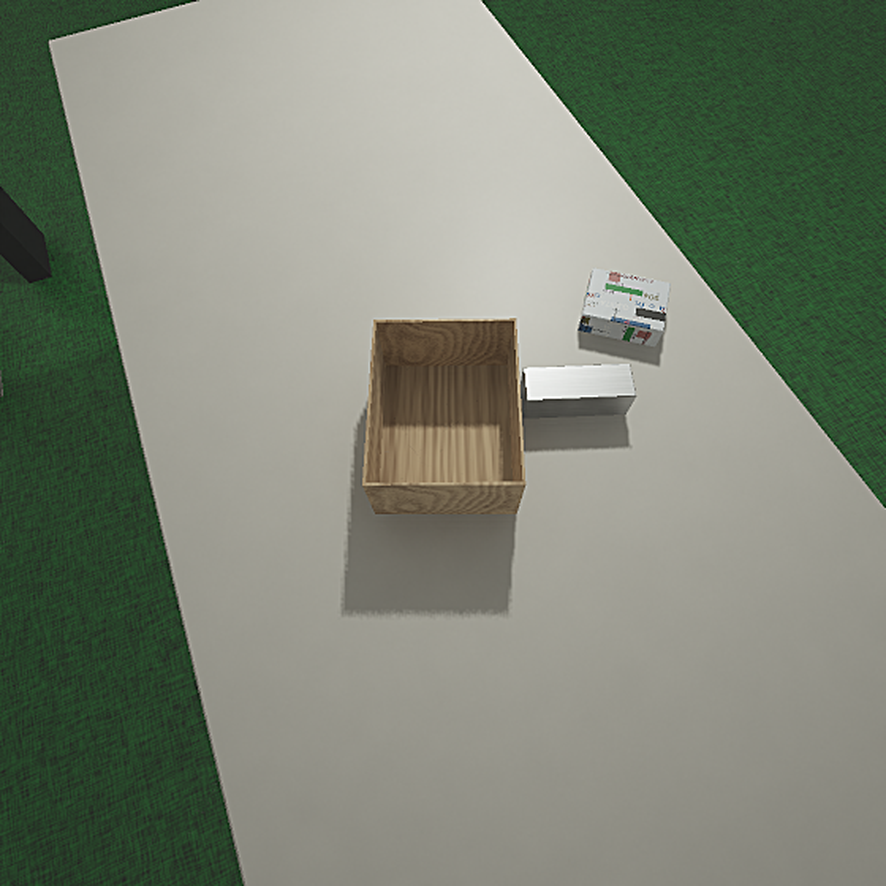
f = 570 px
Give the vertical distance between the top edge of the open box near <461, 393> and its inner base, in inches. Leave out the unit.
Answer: 2.6
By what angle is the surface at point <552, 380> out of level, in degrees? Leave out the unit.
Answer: 0
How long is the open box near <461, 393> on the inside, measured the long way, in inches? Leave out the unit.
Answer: 5.3
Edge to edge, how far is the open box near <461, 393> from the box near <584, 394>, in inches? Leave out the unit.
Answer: 0.3
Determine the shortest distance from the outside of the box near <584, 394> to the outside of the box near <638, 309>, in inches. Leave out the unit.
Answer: 1.8
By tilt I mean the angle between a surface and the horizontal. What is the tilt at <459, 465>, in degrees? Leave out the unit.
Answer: 0
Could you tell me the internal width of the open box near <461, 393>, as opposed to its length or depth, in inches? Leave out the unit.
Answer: 4.2
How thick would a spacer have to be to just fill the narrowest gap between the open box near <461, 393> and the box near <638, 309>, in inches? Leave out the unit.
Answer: 2.8
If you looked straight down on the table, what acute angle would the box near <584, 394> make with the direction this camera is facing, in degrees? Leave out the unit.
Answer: 89
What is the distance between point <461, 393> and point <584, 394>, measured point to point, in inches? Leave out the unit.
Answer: 4.1
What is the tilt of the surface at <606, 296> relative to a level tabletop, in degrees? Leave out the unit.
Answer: 0
